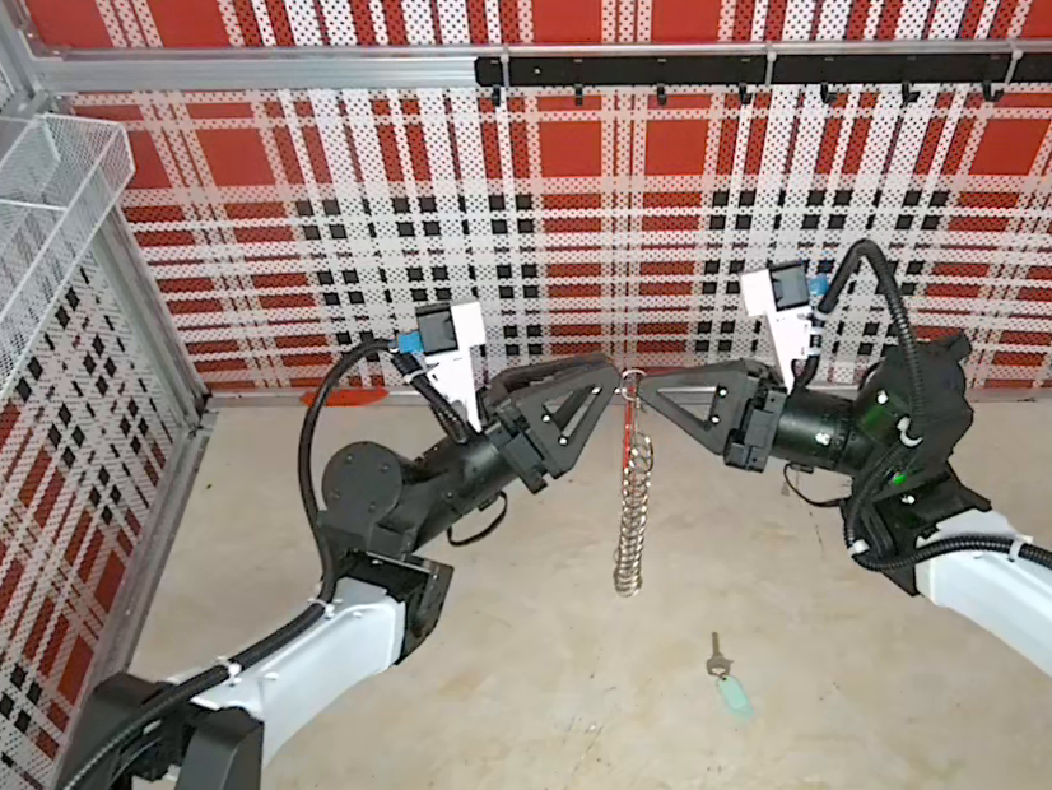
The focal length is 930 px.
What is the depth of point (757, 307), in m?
0.673
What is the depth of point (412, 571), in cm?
68.6
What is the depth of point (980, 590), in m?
0.603
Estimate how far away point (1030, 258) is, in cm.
113.9
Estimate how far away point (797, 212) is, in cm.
109.6
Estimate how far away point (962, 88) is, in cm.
96.3
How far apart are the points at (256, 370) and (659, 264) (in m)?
0.569
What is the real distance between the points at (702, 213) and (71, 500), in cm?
77.6
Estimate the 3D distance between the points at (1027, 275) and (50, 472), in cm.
115.1
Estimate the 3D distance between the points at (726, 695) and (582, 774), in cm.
17.1
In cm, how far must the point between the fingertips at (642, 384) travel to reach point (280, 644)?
32.1
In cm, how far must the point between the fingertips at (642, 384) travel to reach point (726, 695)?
40.3
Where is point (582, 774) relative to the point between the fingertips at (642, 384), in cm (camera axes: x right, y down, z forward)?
-4.9, 35.9, 20.1
